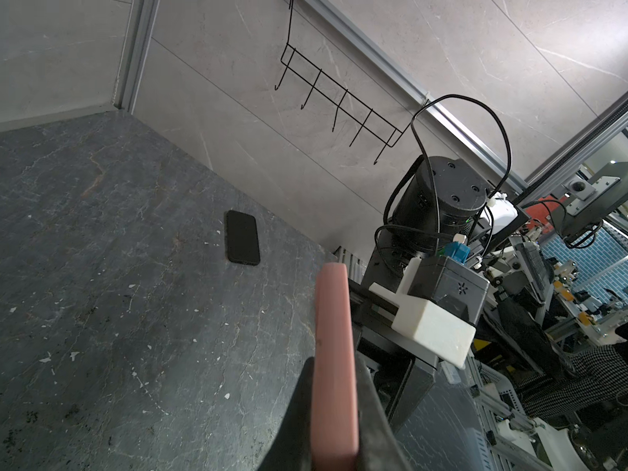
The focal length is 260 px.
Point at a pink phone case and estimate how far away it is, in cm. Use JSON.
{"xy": [334, 427], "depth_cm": 6.0}
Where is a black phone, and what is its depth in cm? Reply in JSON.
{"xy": [242, 244], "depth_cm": 62.6}
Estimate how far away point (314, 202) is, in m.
0.83
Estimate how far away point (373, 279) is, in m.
0.23
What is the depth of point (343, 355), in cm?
7.3
